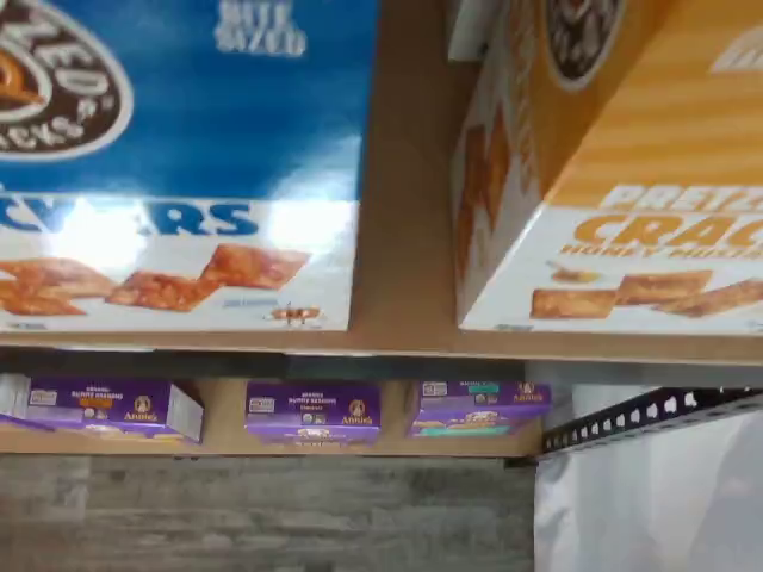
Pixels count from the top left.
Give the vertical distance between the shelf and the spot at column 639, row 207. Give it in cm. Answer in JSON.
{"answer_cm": 13.3}
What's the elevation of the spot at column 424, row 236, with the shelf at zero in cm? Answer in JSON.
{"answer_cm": 0.0}
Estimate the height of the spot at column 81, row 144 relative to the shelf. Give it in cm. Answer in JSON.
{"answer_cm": 15.7}
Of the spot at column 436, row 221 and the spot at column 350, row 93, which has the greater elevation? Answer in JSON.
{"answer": "spot at column 350, row 93"}
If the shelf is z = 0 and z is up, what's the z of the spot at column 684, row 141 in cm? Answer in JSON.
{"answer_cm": 16.4}
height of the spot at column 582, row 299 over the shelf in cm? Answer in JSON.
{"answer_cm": 5.6}
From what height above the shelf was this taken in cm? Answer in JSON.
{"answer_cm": 28.8}
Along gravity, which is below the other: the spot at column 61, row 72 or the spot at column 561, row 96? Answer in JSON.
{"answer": "spot at column 561, row 96"}
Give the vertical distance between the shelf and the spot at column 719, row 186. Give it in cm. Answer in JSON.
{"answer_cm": 14.5}
